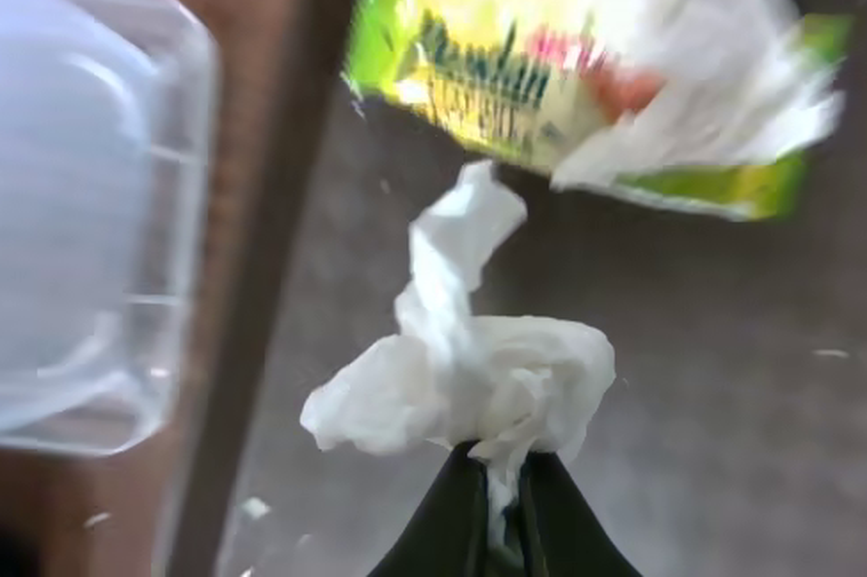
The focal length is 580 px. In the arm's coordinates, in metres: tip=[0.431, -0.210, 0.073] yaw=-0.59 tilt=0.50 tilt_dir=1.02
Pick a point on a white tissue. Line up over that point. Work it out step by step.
White tissue: at (699, 18)
Where the gripper would land: (499, 381)
Offset right in the image ≈ 0.049 m
Offset up in the image ≈ 0.096 m
Image right, in the arm's axes = (cos(yaw), sin(yaw)) = (cos(-0.59), sin(-0.59)) = (0.831, -0.556)
Image up, in the arm's axes = (-sin(yaw), cos(yaw)) = (0.556, 0.831)
Move = offset right × image right + offset up × image up = 0.049 × (0.831, -0.556) + 0.096 × (0.556, 0.831) = (0.094, 0.053) m
Target = tip + move = (0.431, -0.210) + (0.094, 0.053) = (0.525, -0.157) m
Length of the move = √(0.094² + 0.053²) = 0.108 m
Lined up to begin with (within 0.02 m)? 0.108 ≥ 0.02, so no
